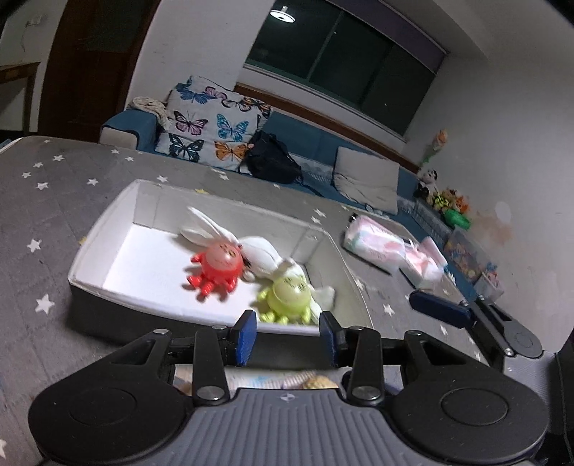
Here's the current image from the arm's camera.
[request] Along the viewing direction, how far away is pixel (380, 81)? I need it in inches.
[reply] approx. 93.9 inches
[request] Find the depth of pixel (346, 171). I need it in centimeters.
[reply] approx. 198.6 centimeters
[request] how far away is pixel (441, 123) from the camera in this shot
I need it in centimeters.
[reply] approx. 231.6 centimeters
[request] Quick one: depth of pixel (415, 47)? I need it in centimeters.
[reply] approx. 211.2 centimeters
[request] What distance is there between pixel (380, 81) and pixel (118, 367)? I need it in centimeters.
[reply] approx. 320.2 centimeters
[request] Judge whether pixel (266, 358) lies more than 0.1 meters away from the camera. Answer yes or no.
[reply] yes
